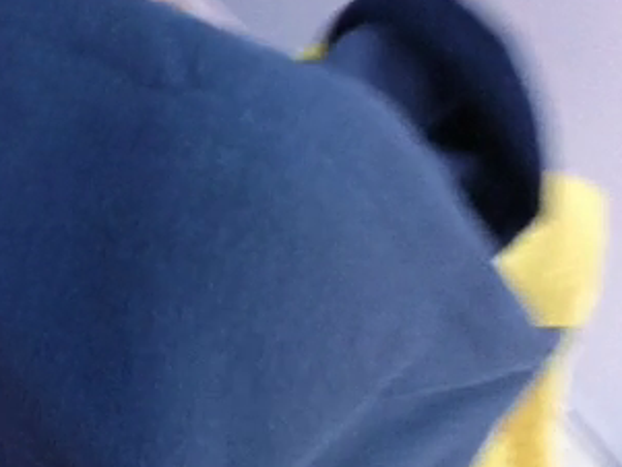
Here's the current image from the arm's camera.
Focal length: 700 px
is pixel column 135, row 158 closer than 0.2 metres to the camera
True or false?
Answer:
true
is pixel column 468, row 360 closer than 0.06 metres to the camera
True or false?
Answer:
false
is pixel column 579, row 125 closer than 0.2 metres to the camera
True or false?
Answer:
false
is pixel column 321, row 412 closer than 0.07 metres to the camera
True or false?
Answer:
false
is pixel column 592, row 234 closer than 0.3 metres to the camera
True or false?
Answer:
true
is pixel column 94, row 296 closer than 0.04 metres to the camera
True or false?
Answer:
false
